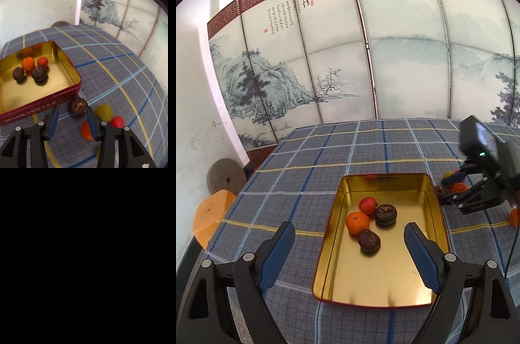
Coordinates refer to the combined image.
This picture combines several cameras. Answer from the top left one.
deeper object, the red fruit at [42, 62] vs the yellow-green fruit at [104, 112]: red fruit
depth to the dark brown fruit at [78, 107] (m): 0.134
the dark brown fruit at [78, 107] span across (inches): 1.5
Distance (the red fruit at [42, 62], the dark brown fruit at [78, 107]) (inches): 5.6
